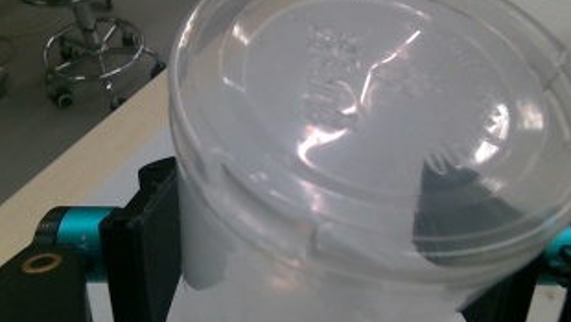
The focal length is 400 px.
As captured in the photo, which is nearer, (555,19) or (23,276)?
(23,276)

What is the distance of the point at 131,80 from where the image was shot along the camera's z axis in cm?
139.0

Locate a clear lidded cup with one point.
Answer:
[358,144]

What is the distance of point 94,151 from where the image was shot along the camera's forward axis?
0.394 metres

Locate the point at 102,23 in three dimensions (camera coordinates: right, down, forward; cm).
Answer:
(-66.3, -49.9, 143.0)

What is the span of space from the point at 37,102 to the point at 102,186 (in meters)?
1.224

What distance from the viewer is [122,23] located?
55.87 inches

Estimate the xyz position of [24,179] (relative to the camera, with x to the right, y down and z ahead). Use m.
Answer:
(-0.770, 0.054, 1.135)

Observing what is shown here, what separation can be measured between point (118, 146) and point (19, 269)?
35.7 centimetres

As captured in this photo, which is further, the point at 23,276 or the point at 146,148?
the point at 146,148

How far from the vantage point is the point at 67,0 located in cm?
98.3

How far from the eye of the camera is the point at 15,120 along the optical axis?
127.7 cm

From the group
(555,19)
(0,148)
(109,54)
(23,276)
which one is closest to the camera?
(23,276)

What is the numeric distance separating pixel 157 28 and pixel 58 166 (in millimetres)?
1368

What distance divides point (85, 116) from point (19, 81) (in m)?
0.332

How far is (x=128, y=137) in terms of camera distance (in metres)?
0.407

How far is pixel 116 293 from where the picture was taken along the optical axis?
3.04 inches

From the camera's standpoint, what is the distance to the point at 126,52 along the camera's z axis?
54.65 inches
